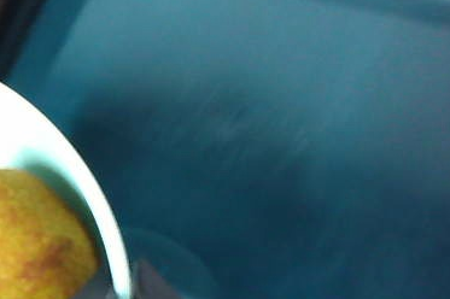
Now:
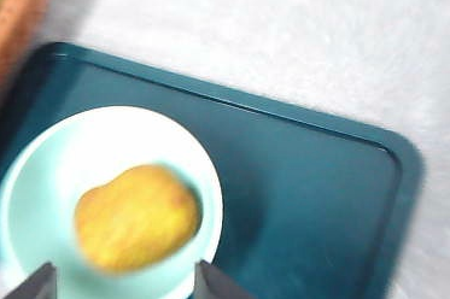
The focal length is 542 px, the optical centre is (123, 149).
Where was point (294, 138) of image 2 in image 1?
[415, 34]
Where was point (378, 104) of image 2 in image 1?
out of view
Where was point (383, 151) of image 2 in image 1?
out of view
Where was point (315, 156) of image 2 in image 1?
[446, 58]
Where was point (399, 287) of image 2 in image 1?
out of view
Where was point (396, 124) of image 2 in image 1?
out of view
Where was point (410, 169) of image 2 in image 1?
out of view
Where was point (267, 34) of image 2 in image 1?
out of view
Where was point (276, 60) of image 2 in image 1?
out of view
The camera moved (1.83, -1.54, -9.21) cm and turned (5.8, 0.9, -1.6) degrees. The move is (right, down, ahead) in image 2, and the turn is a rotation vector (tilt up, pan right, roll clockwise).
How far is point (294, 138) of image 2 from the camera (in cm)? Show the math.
In image 1: (415, 34)
Lens distortion: small
Without the rotation = (415, 34) rotated by (-5.8, -0.9, 1.6) degrees = (402, 99)
Shift in x = 402 - 294 = 108 px
Pixels from centre = 402 - 123 = 279 px
Depth = (focal length * move right - pixels from centre * move ahead) / shift = (542 * 1.83 - 279 * (-9.21)) / 108 = (991.86 - (-2569.59)) / 108 = 3561.45 / 108 = 33.0 cm
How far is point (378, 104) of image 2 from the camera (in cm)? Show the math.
In image 1: out of view, so can't triangulate
Depth by eye ≈ 33.4 cm
